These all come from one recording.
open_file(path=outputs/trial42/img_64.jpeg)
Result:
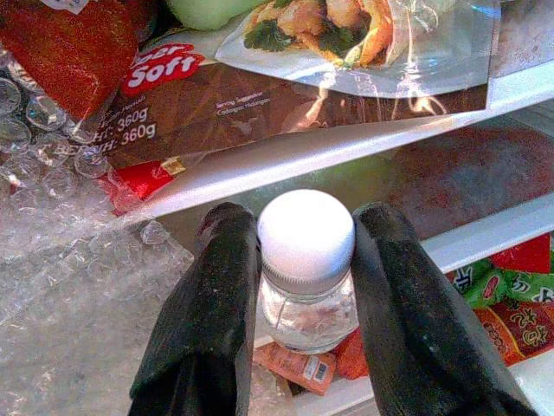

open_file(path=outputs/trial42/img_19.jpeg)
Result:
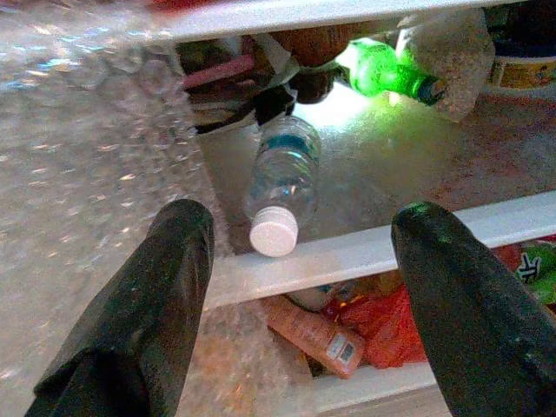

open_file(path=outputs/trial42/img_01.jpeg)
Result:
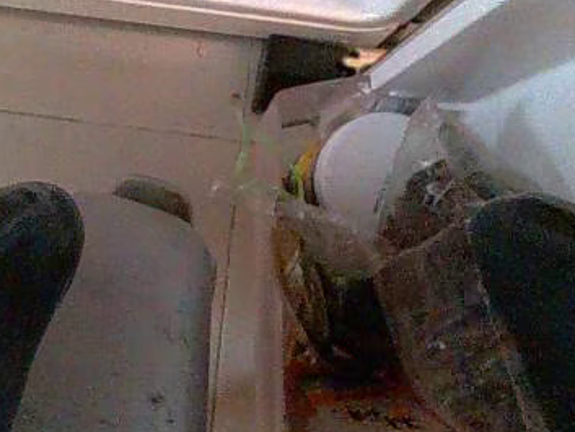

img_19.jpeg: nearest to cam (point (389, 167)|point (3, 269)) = Point (3, 269)
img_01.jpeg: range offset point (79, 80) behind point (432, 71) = 18 cm
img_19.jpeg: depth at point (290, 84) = 43 cm
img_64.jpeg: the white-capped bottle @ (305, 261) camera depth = 9 cm
